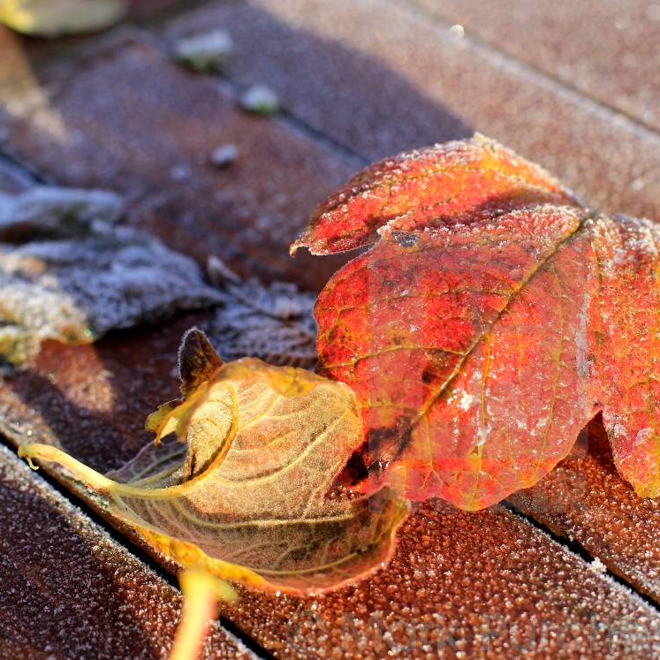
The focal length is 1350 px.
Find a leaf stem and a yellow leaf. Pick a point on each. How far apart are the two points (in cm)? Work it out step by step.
Leaf stem: at (68, 464), depth ≈ 20.5 cm
Yellow leaf: at (254, 483), depth ≈ 21.4 cm
Difference in the image plane ≈ 2.7 cm
Depth difference = 21.4 - 20.5 = 0.9 cm
Straight-line distance = √(difference in the image plane² + depth difference²) = √(2.7² + 0.9²) = 2.8 cm
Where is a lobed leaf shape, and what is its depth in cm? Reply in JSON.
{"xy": [511, 330], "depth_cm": 21.2}
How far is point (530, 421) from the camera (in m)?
0.211
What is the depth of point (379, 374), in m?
0.210
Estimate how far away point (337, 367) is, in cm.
21.1
